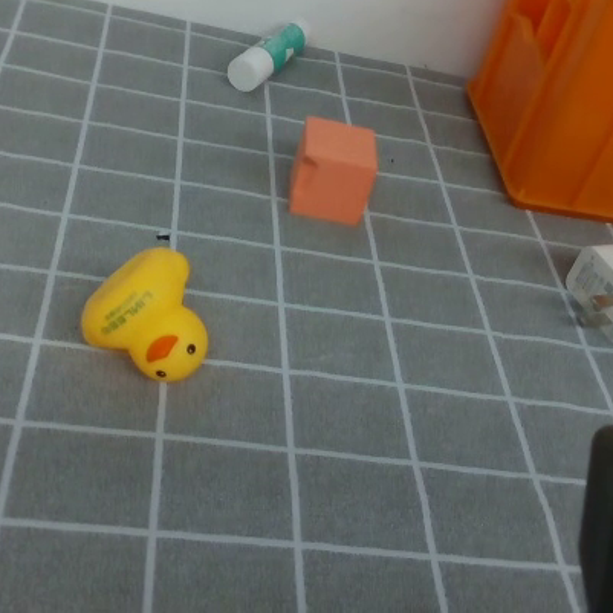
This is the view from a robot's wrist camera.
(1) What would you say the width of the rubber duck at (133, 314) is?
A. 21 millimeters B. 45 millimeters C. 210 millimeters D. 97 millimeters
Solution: B
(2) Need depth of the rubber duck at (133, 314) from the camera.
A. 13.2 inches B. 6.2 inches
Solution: A
